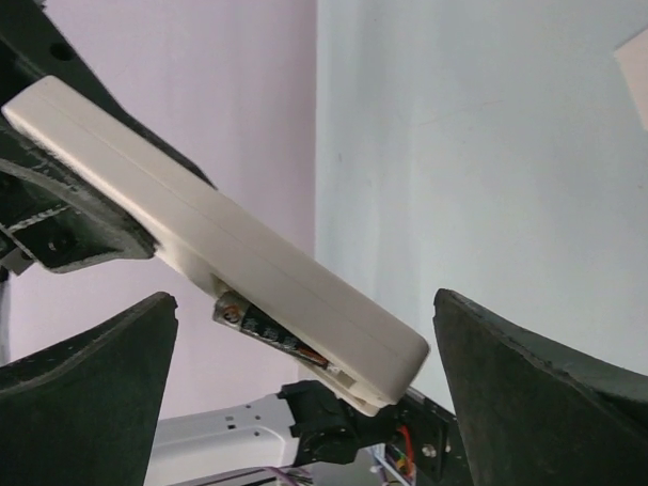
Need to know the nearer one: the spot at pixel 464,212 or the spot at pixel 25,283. spot at pixel 464,212
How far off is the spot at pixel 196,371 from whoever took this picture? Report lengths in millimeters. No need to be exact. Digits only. 780
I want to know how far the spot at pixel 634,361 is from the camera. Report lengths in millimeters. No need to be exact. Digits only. 316
